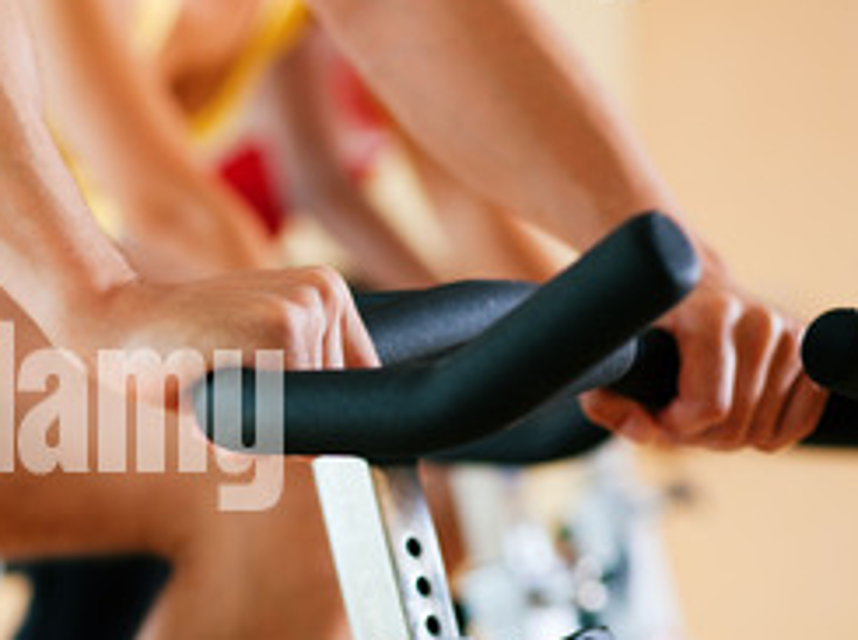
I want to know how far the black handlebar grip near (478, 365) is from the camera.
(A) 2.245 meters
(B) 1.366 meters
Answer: B
